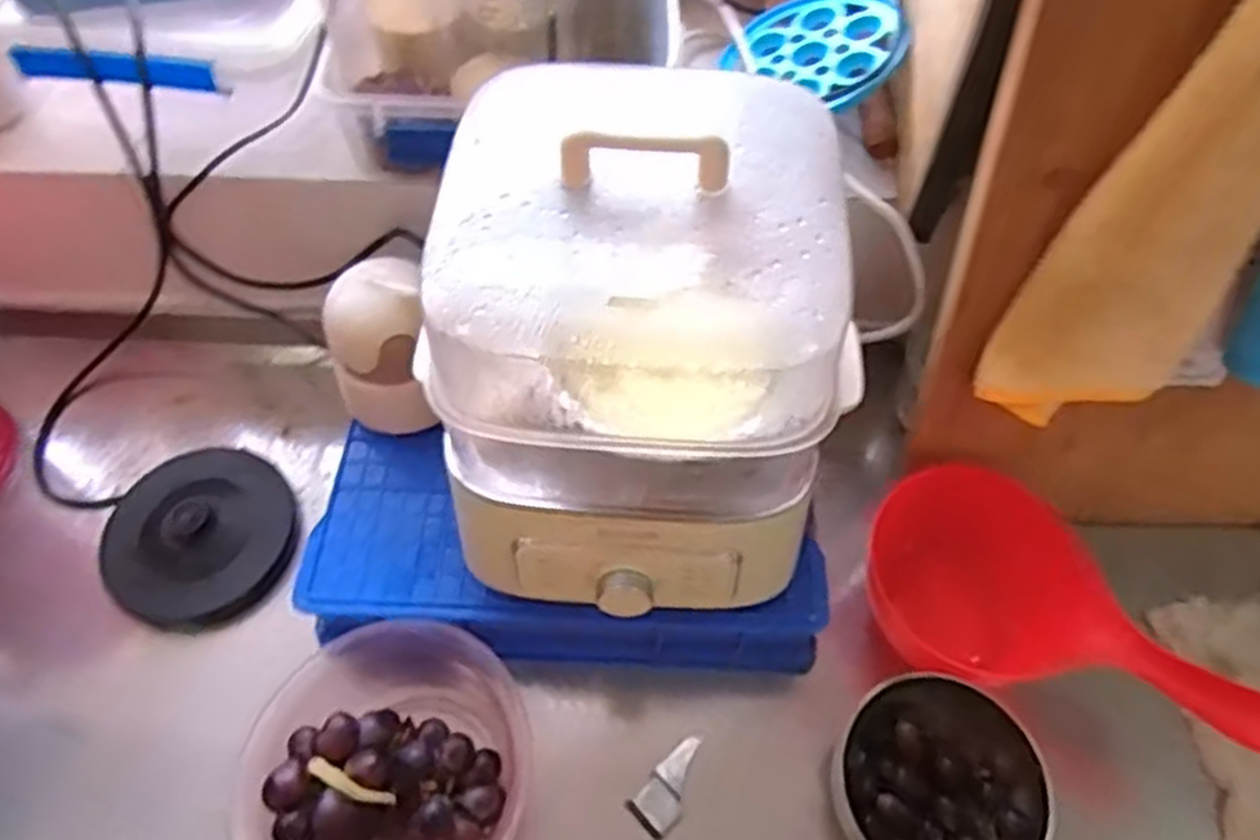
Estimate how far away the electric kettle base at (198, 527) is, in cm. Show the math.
Opposite edges: (100, 538), (298, 538)
Physical span ≈ 15.2 cm
Span in pixels = 298 − 100 = 198 px
Focal length ≈ 900 px
Depth = focal length × physical span ÷ span in pixels = 900 × 15.2 ÷ 198 = 69.1 cm
